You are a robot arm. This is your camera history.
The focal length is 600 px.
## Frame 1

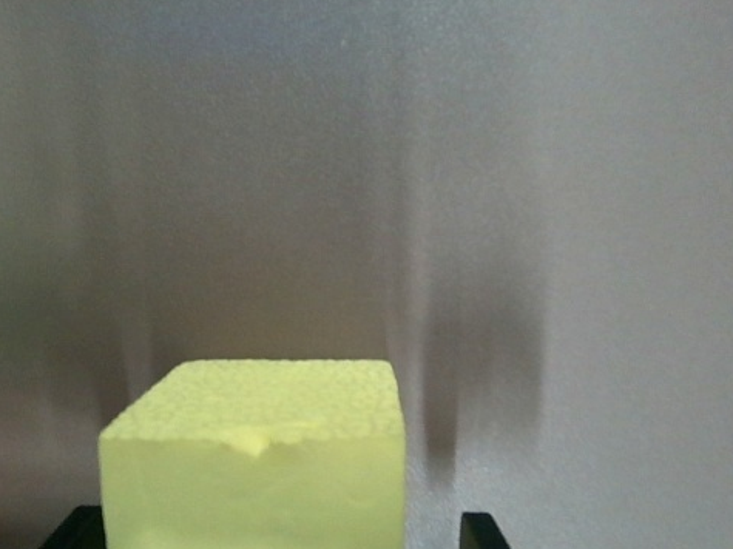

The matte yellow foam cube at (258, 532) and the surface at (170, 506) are 1.6 cm apart.
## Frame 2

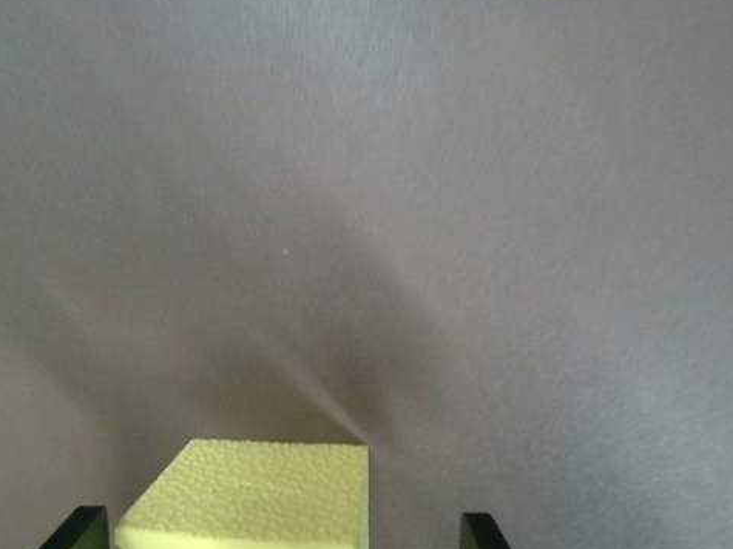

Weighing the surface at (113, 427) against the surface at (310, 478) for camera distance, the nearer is the surface at (310, 478).
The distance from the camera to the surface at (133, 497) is 19.9 cm.
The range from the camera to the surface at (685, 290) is 18.4 cm.
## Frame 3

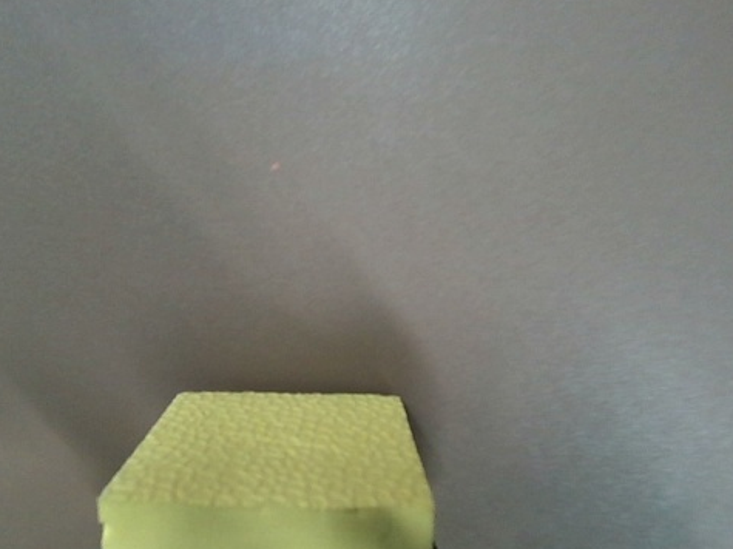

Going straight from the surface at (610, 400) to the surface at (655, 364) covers 1.4 cm.
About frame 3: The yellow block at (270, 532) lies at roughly 9.9 cm from the camera.
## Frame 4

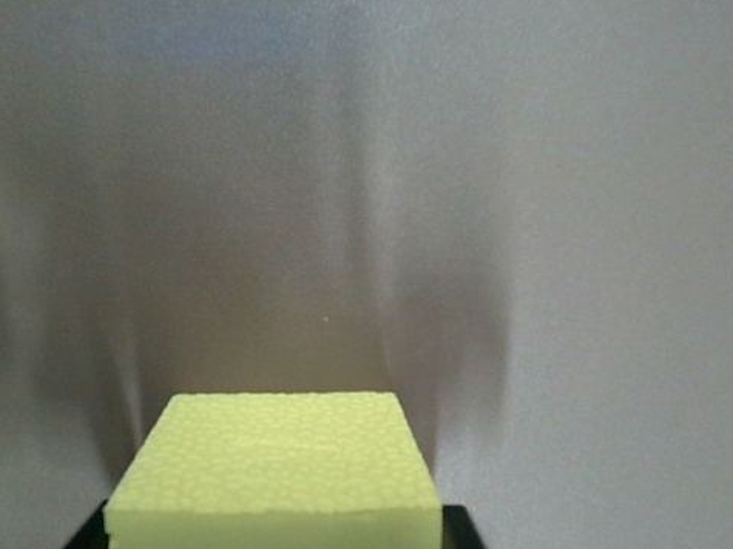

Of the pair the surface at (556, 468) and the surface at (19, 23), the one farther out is the surface at (556, 468).
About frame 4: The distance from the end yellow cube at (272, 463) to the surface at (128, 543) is 3.1 cm.
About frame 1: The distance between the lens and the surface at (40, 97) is 15.8 cm.
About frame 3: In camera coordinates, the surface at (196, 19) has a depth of 15.3 cm.
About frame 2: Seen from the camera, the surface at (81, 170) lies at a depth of 18.8 cm.
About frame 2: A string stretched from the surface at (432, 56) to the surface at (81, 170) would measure 11.5 cm.
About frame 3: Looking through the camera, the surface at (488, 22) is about 15.1 cm away.
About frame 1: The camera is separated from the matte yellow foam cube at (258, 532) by 10.3 cm.
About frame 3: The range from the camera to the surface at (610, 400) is 16.2 cm.
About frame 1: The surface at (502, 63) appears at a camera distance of 16.0 cm.
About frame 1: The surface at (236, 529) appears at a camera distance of 10.3 cm.
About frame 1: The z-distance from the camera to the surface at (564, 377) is 16.8 cm.
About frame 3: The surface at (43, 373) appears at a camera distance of 16.7 cm.
